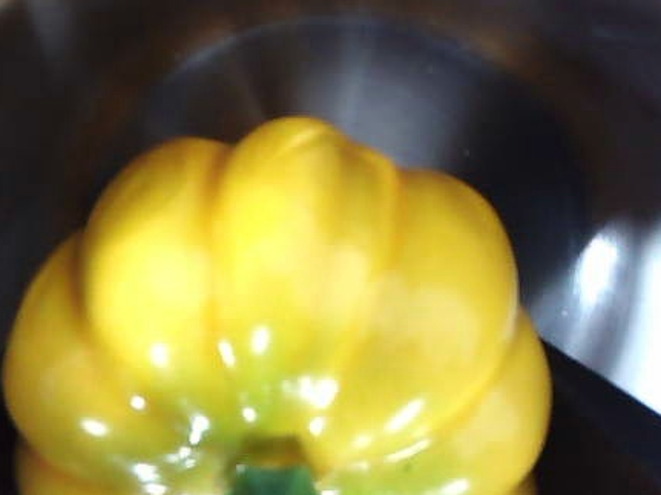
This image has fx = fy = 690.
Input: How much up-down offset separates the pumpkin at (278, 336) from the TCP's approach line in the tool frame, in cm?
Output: up 3.0 centimeters
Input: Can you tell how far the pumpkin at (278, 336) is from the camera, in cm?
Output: approx. 7.4 centimeters
